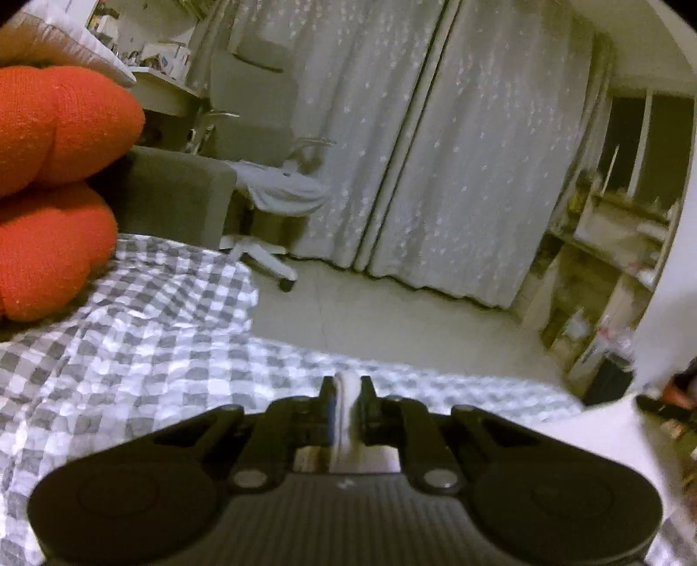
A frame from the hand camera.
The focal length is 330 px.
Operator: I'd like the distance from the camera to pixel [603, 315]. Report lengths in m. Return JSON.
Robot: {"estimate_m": 1.40}
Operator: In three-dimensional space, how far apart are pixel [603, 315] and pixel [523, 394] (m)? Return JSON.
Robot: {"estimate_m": 1.60}
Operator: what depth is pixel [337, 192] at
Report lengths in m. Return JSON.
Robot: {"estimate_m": 1.62}
